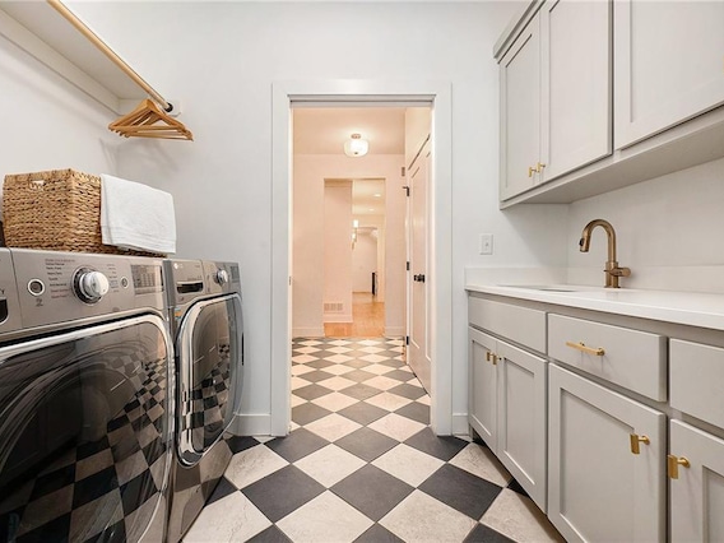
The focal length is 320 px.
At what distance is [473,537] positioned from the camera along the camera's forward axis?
44.3 inches

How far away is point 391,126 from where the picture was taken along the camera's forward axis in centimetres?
364

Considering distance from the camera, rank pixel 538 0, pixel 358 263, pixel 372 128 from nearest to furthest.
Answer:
1. pixel 538 0
2. pixel 372 128
3. pixel 358 263

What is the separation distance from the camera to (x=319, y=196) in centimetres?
445

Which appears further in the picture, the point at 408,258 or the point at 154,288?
the point at 408,258

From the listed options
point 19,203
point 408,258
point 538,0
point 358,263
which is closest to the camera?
point 19,203

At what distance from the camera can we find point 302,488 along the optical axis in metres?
1.33

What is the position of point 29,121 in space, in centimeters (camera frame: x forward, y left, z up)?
(125, 136, 61)

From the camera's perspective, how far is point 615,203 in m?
1.56

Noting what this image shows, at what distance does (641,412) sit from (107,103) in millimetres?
2557

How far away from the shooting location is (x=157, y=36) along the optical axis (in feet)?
5.84

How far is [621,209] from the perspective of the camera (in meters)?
1.53

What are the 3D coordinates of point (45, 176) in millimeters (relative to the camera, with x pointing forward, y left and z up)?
(1034, 1077, 322)

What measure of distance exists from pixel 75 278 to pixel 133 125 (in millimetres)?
1499

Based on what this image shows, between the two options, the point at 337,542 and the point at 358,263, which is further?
the point at 358,263

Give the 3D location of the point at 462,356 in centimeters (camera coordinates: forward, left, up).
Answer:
(184, -56, -48)

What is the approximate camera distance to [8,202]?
1036 millimetres

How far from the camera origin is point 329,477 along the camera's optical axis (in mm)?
1414

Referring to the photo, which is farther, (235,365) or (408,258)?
(408,258)

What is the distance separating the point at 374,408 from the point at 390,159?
11.5 ft

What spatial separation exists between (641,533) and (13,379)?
131 cm

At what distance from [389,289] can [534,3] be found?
11.3ft

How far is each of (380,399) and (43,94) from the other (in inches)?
95.7
